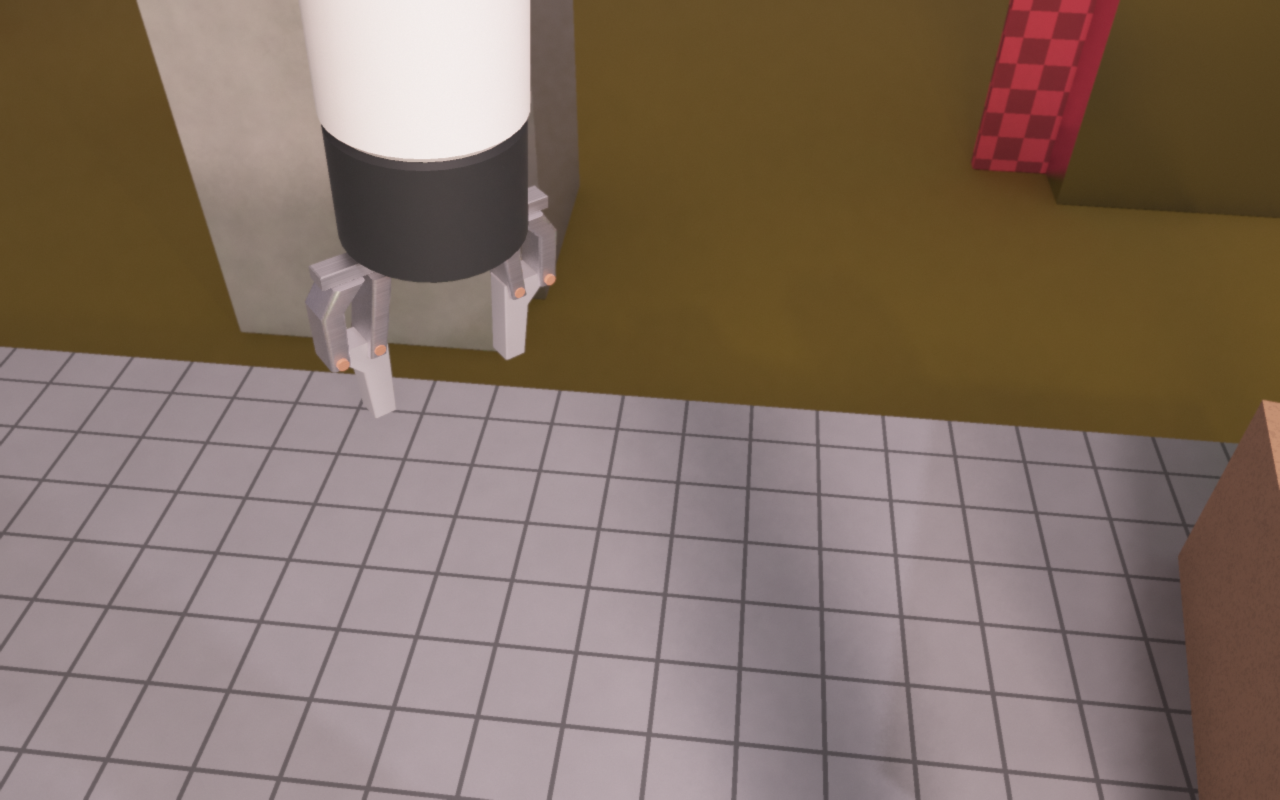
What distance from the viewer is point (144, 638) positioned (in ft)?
1.817

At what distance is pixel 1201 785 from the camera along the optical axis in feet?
1.611

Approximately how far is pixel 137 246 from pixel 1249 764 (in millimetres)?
1998

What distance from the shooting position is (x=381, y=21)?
295 millimetres

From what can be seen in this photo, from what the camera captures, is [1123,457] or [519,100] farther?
[1123,457]

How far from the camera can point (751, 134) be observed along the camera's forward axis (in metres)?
2.318

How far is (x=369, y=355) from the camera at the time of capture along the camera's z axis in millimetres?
392

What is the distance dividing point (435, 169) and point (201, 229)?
6.164ft

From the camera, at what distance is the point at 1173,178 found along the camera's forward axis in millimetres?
2039

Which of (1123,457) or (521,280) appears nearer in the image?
(521,280)

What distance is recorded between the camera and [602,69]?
2560mm

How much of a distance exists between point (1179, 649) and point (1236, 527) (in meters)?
0.078

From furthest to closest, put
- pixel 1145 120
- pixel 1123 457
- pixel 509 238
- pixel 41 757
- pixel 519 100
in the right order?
pixel 1145 120 → pixel 1123 457 → pixel 41 757 → pixel 509 238 → pixel 519 100

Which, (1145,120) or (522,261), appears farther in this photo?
(1145,120)

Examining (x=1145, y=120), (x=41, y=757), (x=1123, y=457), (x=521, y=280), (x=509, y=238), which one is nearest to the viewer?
(x=509, y=238)

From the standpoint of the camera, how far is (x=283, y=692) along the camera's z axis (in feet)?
1.740

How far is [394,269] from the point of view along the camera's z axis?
357 mm

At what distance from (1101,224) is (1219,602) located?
67.43 inches

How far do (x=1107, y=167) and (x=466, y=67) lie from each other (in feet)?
6.593

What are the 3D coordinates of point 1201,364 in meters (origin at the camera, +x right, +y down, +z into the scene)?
(0.930, -0.059, 1.736)

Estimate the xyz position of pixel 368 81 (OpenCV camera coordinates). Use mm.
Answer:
(-80, -94, 309)

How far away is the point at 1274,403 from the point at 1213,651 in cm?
12.6

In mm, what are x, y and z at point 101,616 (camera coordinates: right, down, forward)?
(-290, 117, 564)
